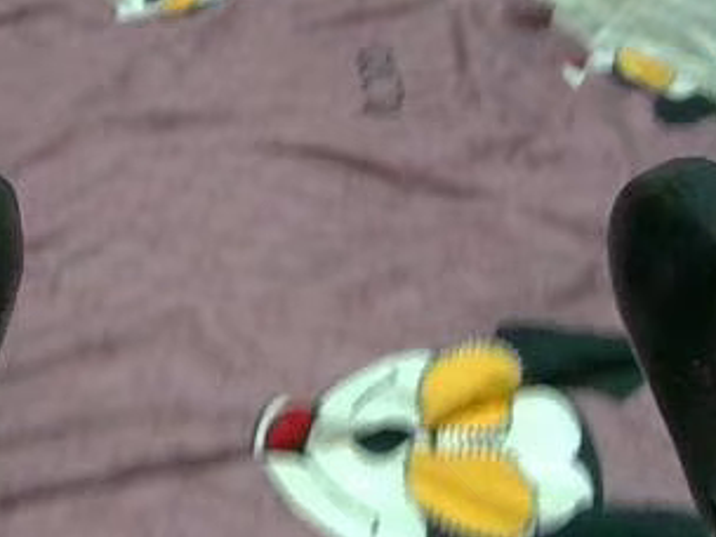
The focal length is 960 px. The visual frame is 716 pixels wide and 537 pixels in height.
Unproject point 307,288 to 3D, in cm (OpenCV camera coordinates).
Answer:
(-2.0, 0.7, 38.1)

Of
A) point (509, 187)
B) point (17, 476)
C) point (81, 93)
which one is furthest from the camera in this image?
point (81, 93)

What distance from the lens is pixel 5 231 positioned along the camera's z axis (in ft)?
0.320

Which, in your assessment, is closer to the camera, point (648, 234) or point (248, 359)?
point (648, 234)

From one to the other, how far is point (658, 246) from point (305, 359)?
0.834 ft

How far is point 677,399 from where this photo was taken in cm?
9.3

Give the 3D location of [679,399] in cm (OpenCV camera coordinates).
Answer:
(2.9, 1.2, 9.3)

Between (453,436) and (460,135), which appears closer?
(453,436)

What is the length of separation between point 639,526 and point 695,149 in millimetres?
243

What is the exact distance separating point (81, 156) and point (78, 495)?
0.749ft

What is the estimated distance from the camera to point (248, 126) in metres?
0.503

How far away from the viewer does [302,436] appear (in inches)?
12.28

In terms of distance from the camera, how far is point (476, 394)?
0.327m

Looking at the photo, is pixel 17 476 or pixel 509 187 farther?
pixel 509 187

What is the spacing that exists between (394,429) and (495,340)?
0.059 metres

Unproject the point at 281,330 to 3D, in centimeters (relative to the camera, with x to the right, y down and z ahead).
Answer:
(-2.9, 2.3, 35.8)

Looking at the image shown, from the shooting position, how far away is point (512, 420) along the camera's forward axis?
0.320m

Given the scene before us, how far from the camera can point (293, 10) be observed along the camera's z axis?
64.6cm

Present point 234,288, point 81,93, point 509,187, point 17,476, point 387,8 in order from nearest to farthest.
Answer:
point 17,476
point 234,288
point 509,187
point 81,93
point 387,8

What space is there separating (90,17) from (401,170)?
0.307 metres

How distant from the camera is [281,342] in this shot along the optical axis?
35.1 centimetres

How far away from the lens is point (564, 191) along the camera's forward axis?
1.467 feet

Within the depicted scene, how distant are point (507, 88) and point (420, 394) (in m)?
0.256
